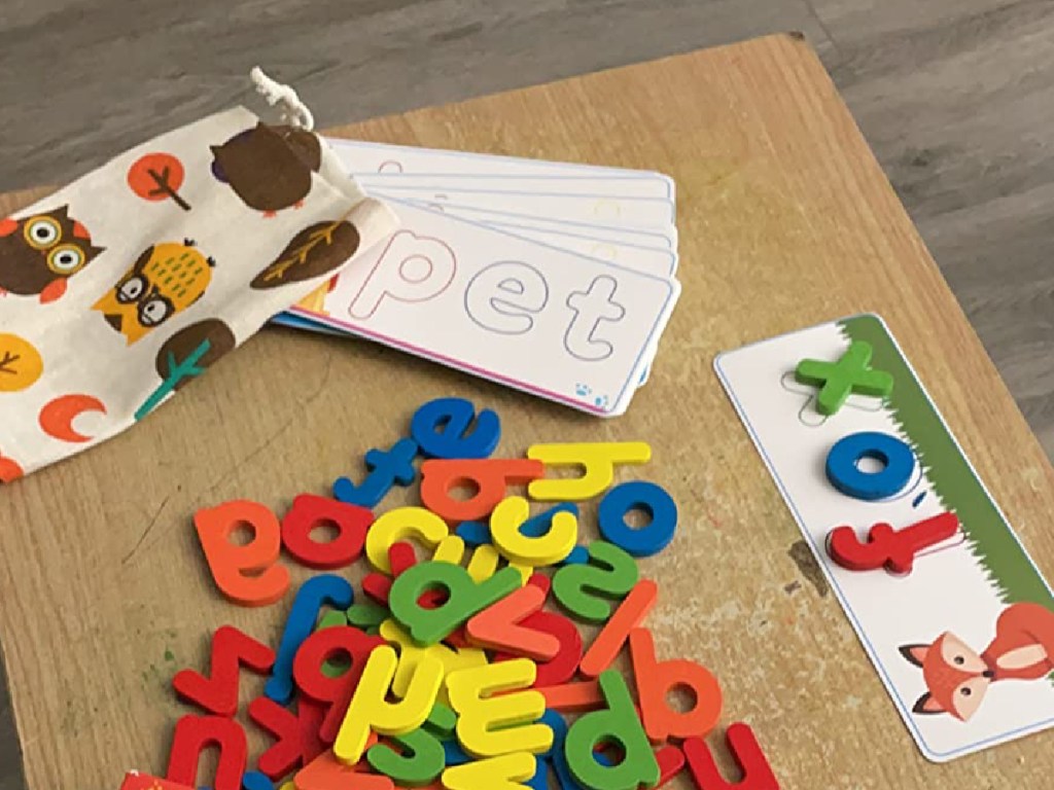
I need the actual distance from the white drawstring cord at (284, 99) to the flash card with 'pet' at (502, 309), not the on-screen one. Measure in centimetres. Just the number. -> 14
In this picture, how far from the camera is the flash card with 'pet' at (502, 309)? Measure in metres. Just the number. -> 0.90
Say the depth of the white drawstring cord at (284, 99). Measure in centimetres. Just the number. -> 95
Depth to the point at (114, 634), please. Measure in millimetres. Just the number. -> 821
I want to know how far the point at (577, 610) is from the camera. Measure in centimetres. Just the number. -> 82
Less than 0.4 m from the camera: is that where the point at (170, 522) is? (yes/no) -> no
